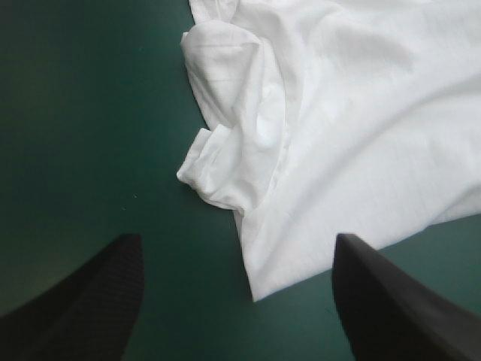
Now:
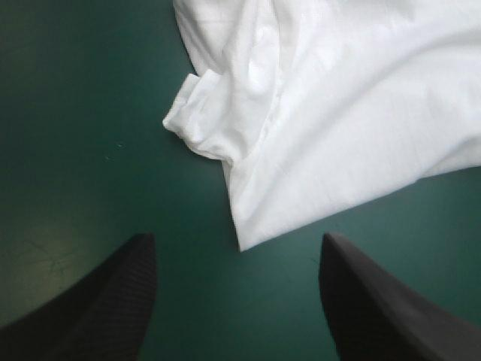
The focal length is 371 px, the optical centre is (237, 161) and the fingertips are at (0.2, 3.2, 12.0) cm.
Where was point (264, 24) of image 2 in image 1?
[271, 82]
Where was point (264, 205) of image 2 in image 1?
[275, 255]
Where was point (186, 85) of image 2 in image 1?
[199, 139]
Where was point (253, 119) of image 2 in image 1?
[263, 170]
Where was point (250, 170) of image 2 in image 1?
[261, 219]
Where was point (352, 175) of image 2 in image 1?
[362, 223]
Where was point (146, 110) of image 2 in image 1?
[160, 163]
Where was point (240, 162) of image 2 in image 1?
[251, 212]
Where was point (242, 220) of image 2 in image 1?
[254, 270]
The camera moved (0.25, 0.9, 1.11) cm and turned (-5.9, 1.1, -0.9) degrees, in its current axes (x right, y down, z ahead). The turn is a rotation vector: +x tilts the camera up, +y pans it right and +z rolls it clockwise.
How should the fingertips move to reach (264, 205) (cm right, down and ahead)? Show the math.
In image 1: (275, 255)
Lens distortion: small, but the shift is too small to rely on once the turn is undone
Depth by eye ≈ 28.6 cm
Right of the camera = (x - centre x) * depth / focal length = (264 - 237) * 28.6 / 371 = 2.1 cm
Down from the camera = (y - centre y) * depth / focal length = (205 - 161) * 28.6 / 371 = 3.4 cm
From the fingertips = (right, down, depth) - fingertips = (2.1, 3.4, 28.6) - (0.2, 3.2, 12.0) = (1.9, 0.2, 16.6) cm
If I closed now, would that point be between the fingertips? no
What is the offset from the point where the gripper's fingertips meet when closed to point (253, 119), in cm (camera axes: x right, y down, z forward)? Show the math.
In image 1: (263, 170)
Lens distortion: small
With the camera's turn undone = (263, 170) rotated by (5.9, -1.1, 0.9) degrees = (256, 132)
Parallax in y = 132 - 119 = 13 px
Pixels from centre = 132 - 161 = -29 px
Depth = (focal length * move down - pixels from centre * move ahead) / parallax = (371 * 0.9 - (-29) * 1.11) / 13 = (333.9 - (-32.19)) / 13 = 366.09 / 13 = 28.2 cm
Right of the camera = (x - centre x) * depth / focal length = (253 - 237) * 28.2 / 371 = 1.2 cm
Down from the camera = (y - centre y) * depth / focal length = (119 - 161) * 28.2 / 371 = -3.2 cm
From the fingertips = (right, down, depth) - fingertips = (1.2, -3.2, 28.2) - (0.2, 3.2, 12.0) = (1.0, -6.4, 16.2) cm
If I closed now, would that point be between the fingertips? no
